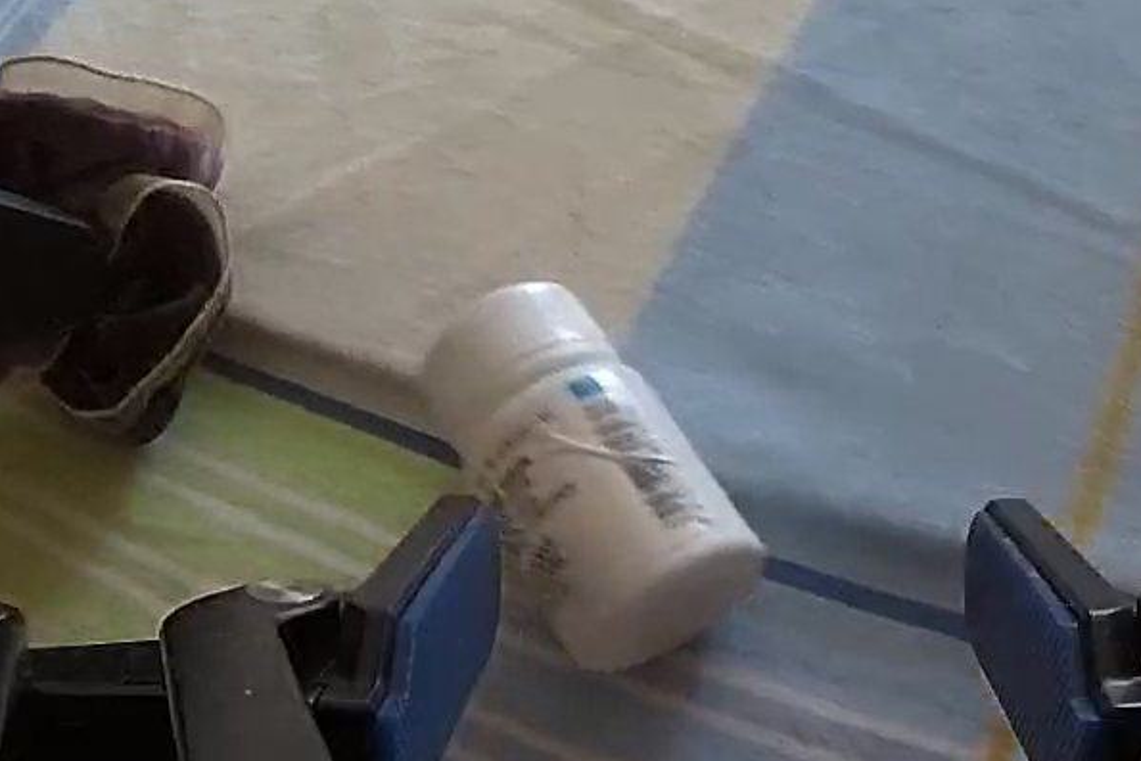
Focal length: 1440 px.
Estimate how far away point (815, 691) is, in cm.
16.9
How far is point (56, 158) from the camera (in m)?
0.181
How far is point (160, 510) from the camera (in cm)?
19.3
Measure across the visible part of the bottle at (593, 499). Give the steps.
Real span ≈ 4.6 cm
Opposite edges: (464, 312), (690, 638)
Span in the image = √((690 − 464)² + (638 − 312)²) = 397 px
